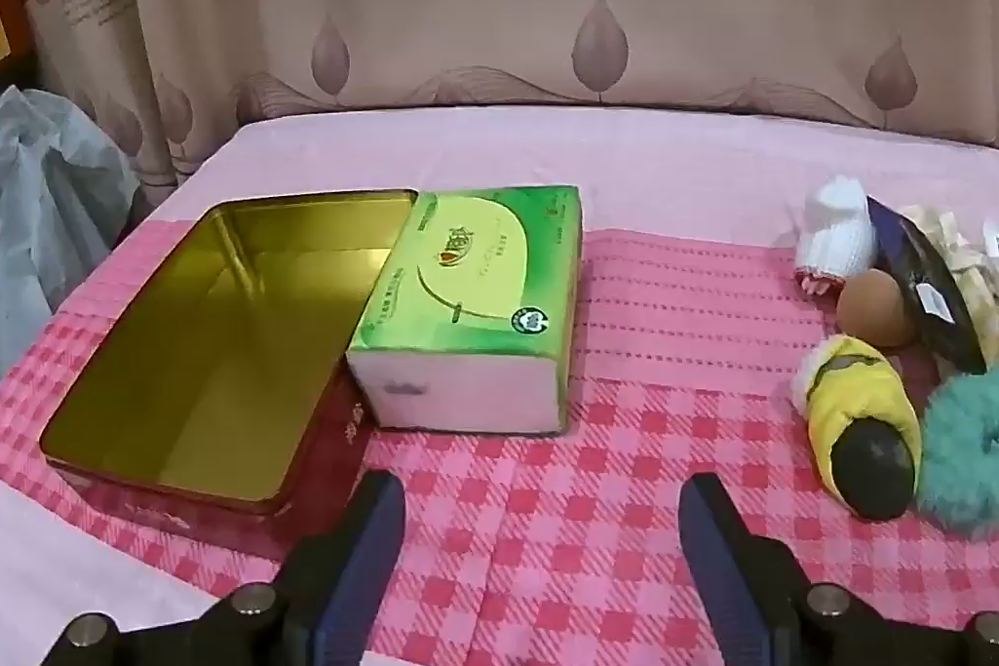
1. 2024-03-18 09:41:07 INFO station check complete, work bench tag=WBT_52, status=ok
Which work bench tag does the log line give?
The tag is WBT_52.
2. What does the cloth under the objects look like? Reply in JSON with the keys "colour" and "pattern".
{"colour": "pink", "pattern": "checked"}
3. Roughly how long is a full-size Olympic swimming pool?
An Olympic swimming pool is 50 metres long.
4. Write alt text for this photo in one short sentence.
An open tin and a green box sit on a cloth, with a group of small items to the right.
5. Checking: how far is the green tissue box @ [473, 311] from the empty gold tin @ [210, 350] in m? Format: JSON
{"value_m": 0.219}
6. Which lies at the greater depth: the teal fluffy scrunchie @ [984, 452] or the empty gold tin @ [210, 350]? Format: JSON
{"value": "empty gold tin"}
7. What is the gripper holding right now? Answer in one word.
Nothing
